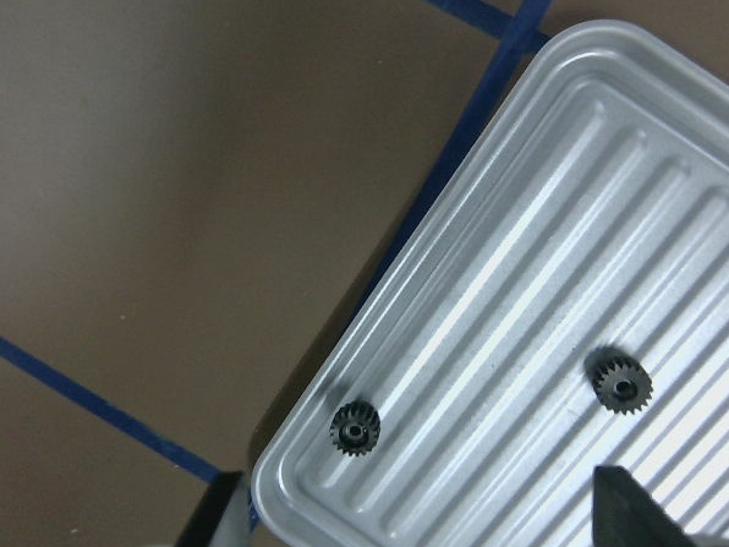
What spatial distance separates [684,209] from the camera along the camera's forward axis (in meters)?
0.22

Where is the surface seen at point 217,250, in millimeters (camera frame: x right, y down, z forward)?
(-67, -11, 260)

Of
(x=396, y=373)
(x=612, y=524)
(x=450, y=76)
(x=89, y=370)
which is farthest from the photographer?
(x=89, y=370)

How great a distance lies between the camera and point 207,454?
278 mm

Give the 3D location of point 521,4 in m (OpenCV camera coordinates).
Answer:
(0.061, -0.104, 0.220)

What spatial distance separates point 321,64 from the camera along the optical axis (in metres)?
0.24

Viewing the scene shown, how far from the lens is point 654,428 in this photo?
0.777ft

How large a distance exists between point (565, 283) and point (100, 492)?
251 mm

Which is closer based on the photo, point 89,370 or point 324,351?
point 324,351

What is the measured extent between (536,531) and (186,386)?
0.17m

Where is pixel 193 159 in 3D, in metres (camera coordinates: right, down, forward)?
(-0.076, -0.050, 0.254)

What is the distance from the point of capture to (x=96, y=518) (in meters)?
0.30

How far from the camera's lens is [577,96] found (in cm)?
22.0

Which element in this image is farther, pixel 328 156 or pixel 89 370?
pixel 89 370

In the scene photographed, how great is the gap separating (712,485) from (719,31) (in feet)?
0.60

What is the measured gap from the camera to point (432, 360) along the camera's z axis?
0.25 metres

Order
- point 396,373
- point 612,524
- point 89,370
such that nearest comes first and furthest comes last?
point 612,524 < point 396,373 < point 89,370

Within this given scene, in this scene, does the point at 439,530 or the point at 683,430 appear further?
the point at 439,530

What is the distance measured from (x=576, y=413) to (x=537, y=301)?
0.05 m

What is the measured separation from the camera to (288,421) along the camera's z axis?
0.25 meters

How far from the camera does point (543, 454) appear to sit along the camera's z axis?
247 mm

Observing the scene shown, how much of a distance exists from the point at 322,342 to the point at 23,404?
0.16 metres

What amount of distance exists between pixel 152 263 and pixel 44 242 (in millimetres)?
56
